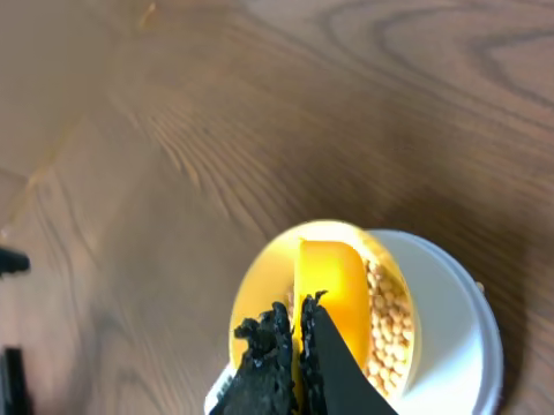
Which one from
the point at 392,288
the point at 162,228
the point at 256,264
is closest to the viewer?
the point at 392,288

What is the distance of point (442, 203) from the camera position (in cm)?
27.1

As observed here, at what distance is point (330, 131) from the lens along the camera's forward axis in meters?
0.362

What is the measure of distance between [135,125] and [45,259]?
0.919 feet

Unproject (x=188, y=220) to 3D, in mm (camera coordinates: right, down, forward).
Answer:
(-104, 16, 445)

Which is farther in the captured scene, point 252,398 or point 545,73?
point 545,73

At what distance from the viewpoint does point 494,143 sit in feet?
0.865

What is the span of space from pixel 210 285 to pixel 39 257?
0.454 m

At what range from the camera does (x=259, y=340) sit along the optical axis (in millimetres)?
81

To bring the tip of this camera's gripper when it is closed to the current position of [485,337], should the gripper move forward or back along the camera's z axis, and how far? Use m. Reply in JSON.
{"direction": "forward", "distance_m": 0.102}

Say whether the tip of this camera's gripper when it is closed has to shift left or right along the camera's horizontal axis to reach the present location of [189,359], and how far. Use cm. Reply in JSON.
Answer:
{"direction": "left", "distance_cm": 8.6}

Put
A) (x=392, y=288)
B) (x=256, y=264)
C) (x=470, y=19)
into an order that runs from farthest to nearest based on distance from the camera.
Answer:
(x=470, y=19), (x=256, y=264), (x=392, y=288)

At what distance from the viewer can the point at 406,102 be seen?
32.2cm

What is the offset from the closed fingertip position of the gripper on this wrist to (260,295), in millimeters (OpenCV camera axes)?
(-13, 25, 159)

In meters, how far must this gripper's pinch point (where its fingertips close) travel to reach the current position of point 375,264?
0.117

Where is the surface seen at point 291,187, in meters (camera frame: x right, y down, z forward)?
(0.015, -0.020, 0.367)

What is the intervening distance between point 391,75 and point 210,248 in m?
0.251

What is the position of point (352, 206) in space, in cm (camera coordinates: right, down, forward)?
(6.4, -0.1, 31.7)

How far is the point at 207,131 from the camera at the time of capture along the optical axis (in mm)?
490

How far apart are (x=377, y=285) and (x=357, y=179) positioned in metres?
0.141

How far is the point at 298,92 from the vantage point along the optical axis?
1.351ft

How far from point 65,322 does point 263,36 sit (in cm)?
48.3

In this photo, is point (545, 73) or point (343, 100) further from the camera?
point (343, 100)

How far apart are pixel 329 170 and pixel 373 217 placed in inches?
2.70

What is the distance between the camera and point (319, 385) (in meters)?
0.062

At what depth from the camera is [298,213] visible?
0.349 metres
